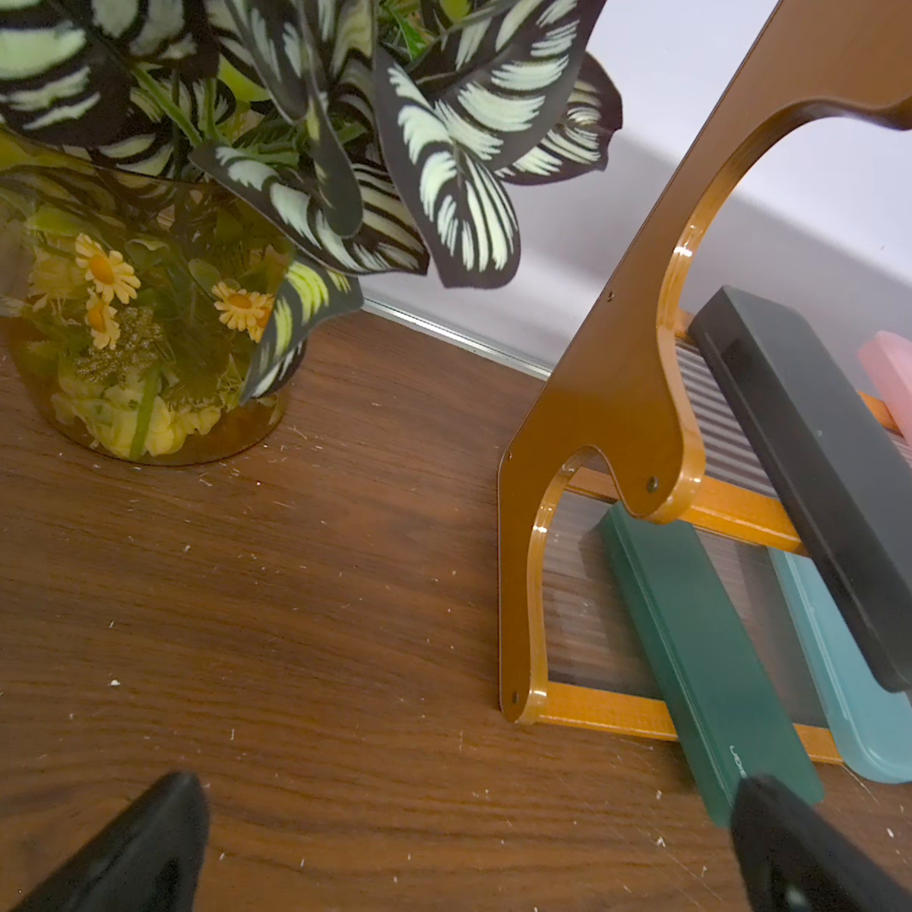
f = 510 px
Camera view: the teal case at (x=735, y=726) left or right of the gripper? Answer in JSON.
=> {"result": "right"}
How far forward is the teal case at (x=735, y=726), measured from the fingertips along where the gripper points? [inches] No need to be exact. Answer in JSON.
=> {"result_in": 6}
